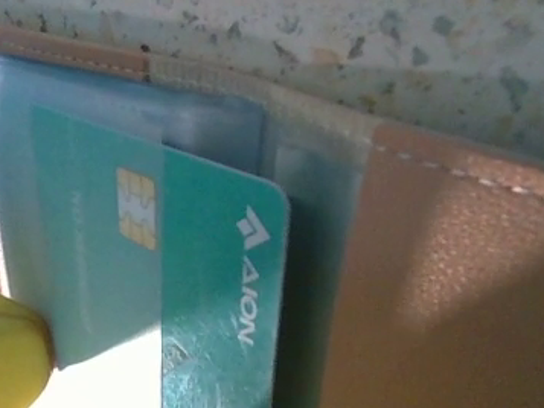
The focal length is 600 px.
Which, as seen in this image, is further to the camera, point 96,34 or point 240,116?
point 96,34

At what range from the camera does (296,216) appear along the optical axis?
0.261 feet

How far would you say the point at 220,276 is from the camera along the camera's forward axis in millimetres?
79

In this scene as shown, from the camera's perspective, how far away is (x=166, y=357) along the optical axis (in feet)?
0.301

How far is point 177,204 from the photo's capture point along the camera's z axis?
81mm

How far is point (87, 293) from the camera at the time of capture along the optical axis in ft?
0.337

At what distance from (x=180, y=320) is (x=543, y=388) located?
1.89 inches

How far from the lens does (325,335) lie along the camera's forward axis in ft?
0.261

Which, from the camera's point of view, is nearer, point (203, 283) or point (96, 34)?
point (203, 283)

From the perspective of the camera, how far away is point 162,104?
0.082 meters

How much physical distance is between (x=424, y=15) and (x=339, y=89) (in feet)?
0.044

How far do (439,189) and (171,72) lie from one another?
4.7 cm

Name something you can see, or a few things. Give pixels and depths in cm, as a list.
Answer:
- teal credit card (220,326): 8.2 cm

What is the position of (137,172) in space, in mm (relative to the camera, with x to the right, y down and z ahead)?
(-19, -4, 85)

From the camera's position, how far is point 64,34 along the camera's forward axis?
0.359 ft

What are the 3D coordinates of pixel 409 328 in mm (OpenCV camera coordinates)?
(16, 14, 70)
